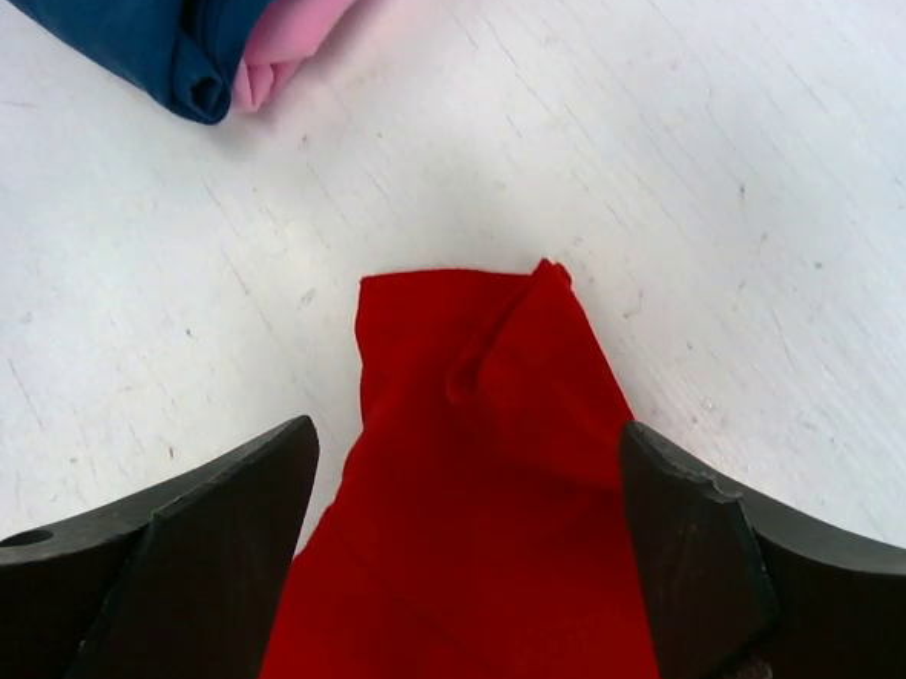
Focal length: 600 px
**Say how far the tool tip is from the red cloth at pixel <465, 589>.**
Straight-line range from the fingertips to the red cloth at pixel <465, 589>: 8.3 centimeters.

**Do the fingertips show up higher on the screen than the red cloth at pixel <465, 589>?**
Yes.

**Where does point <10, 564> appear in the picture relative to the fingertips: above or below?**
In the picture, point <10, 564> is below the fingertips.

